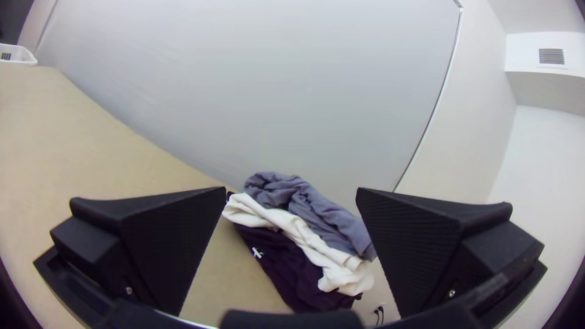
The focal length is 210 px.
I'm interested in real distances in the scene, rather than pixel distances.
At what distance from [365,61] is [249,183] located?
53.2 centimetres

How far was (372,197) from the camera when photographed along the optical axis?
8.9cm

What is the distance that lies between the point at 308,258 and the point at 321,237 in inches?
1.46

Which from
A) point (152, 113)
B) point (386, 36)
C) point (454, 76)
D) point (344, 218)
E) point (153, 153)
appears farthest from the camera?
point (454, 76)

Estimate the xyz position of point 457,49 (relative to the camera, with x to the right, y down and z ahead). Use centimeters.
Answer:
(75.5, -41.8, 67.2)

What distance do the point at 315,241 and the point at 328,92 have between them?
1.507ft

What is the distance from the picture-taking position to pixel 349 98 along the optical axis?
2.104ft

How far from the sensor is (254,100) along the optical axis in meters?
0.59

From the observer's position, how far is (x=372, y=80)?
0.65 meters

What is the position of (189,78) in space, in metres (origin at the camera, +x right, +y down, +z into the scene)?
(-0.303, -0.179, 0.540)

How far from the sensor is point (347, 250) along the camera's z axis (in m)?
0.25

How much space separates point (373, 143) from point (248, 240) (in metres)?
0.53

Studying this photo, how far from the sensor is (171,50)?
51.3cm

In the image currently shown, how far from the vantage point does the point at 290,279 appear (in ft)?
0.86

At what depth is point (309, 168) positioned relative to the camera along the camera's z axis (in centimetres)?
65.4

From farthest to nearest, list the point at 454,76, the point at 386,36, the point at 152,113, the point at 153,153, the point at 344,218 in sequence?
the point at 454,76 > the point at 386,36 > the point at 152,113 > the point at 153,153 > the point at 344,218

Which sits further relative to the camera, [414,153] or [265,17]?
[414,153]

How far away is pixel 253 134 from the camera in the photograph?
60.3 centimetres

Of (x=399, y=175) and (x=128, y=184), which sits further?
(x=399, y=175)

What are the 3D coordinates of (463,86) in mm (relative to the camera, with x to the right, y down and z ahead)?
(791, -246, 710)

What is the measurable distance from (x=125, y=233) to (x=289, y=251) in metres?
0.30

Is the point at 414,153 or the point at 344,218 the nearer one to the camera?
the point at 344,218

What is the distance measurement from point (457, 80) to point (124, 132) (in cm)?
126.0
